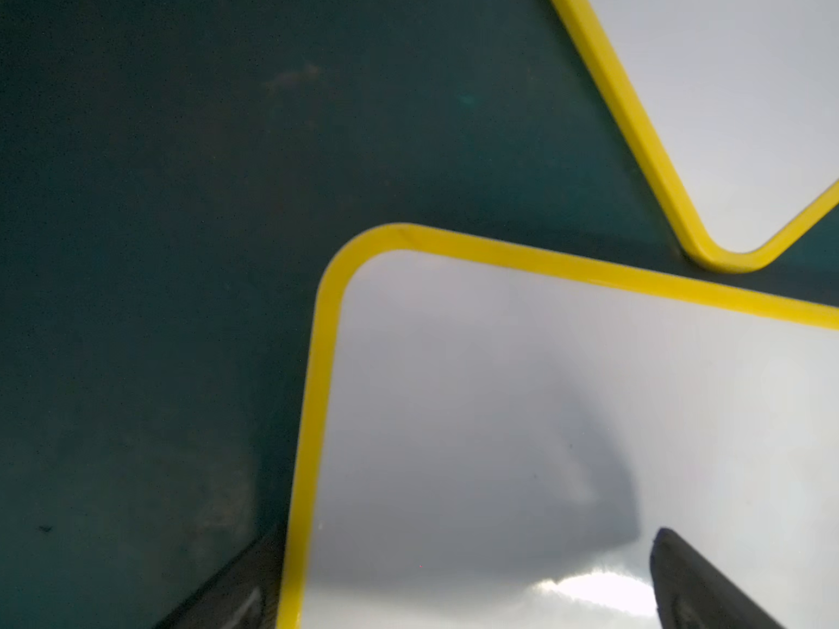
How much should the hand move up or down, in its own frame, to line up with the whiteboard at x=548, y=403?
Up 2.6 centimetres.
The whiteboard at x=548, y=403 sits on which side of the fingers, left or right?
Right.
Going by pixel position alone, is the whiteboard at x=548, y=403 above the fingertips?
Yes.
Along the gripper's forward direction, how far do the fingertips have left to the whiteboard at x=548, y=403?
1.6 centimetres.
